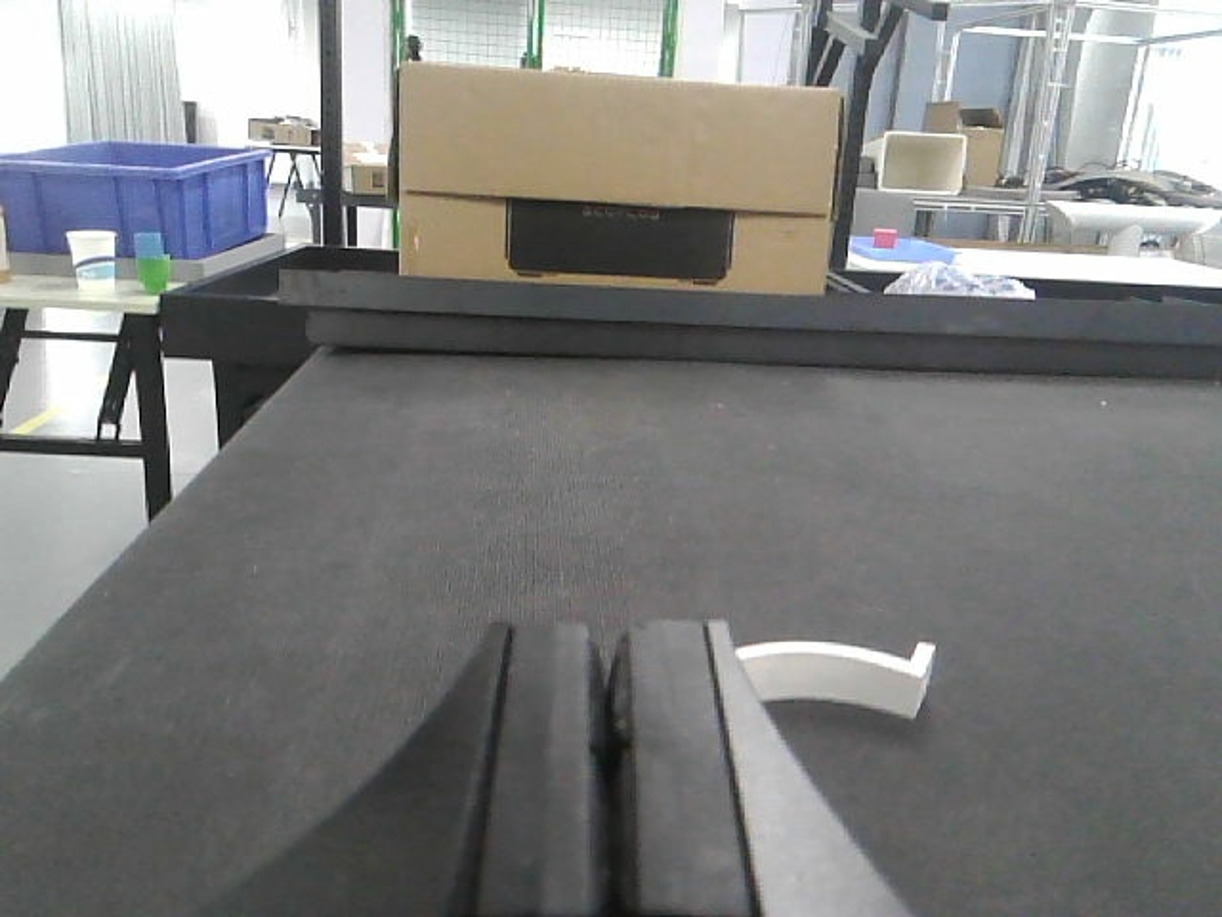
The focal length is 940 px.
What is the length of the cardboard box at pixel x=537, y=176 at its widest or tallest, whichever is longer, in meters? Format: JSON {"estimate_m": 0.45}
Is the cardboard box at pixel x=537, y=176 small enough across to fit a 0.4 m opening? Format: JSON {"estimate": true}
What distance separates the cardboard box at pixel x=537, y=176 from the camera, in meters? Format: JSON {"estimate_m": 0.97}
